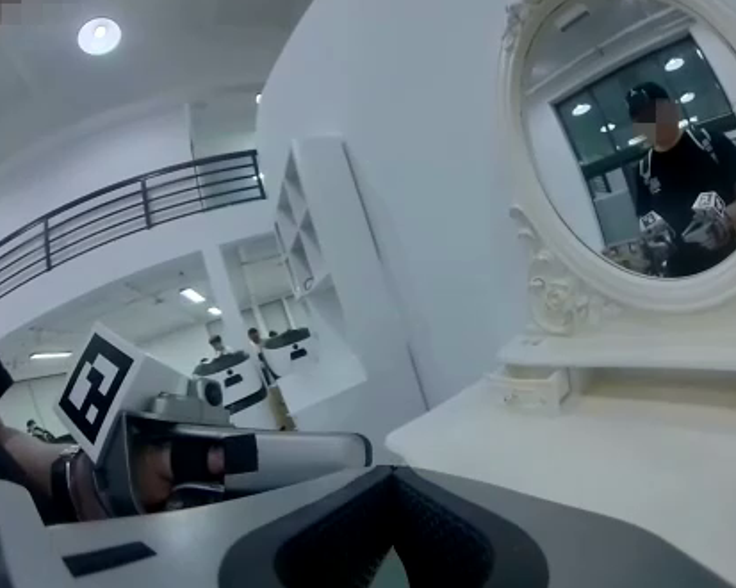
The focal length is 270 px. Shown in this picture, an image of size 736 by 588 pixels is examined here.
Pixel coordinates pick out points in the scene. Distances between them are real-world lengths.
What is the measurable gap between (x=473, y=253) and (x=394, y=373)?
0.688 meters

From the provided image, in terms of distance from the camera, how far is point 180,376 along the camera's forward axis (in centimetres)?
16.0

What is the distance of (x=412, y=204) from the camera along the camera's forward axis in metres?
0.942

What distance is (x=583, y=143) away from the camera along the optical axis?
0.415 metres

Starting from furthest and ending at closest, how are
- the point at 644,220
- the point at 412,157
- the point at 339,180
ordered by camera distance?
the point at 339,180, the point at 412,157, the point at 644,220

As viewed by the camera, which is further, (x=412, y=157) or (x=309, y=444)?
(x=412, y=157)

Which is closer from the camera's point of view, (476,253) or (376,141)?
(476,253)

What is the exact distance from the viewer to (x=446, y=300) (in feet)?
2.973

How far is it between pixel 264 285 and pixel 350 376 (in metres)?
3.286

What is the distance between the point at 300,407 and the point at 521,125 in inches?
47.04

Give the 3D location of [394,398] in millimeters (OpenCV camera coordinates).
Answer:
(118, 482, 1178)

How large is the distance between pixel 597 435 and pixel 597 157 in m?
0.519

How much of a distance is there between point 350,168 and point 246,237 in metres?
2.389

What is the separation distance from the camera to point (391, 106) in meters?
0.896

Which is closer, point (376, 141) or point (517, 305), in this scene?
point (517, 305)

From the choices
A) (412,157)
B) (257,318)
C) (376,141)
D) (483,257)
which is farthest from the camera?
(257,318)

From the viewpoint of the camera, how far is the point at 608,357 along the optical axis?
347mm

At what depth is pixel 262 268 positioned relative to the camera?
4.123 metres

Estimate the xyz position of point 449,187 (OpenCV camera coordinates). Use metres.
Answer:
(0.235, -0.320, 0.761)

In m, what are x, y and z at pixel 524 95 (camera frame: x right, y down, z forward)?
(0.322, -0.448, 0.470)

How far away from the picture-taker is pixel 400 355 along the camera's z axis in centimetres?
121.9

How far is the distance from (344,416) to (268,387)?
5.190 feet

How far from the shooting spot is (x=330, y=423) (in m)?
1.056
